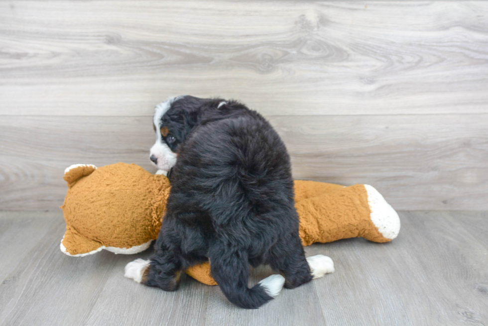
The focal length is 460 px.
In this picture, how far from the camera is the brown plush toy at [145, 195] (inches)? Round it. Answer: 32 inches
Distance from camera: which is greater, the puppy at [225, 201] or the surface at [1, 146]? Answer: the surface at [1, 146]
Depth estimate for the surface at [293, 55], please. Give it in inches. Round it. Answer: 38 inches
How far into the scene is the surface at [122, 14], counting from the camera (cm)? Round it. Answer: 93 centimeters
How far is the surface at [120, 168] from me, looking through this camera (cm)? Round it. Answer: 85 centimeters
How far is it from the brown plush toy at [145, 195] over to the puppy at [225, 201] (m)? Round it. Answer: 0.19 meters
